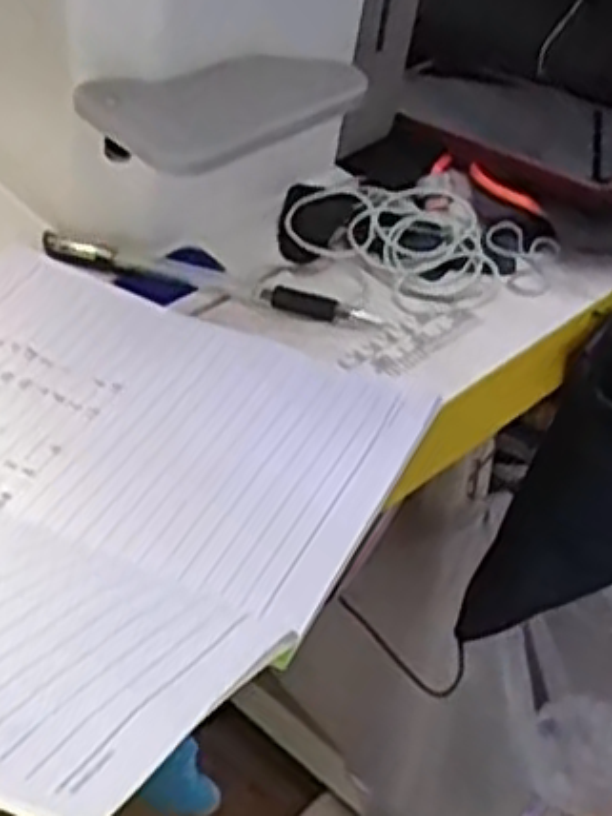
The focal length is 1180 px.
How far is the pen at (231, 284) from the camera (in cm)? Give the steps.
Opposite edges: (41, 243), (379, 322)
Real size parallel to the image plane ~ 15.7 cm
Size in the image = sqrt((379 - 41)**2 + (322 - 243)**2) = 347 px
Depth = focal length * real size / size in the image = 1180 * 15.7 / 347 = 53.4 cm
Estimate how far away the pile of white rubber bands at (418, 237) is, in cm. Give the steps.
Opposite edges: (285, 210), (547, 282)
Real size parallel to the image plane ~ 13.2 cm
Size in the image = sqrt((547 - 285)**2 + (282 - 210)**2) = 272 px
Depth = focal length * real size / size in the image = 1180 * 13.2 / 272 = 57.3 cm
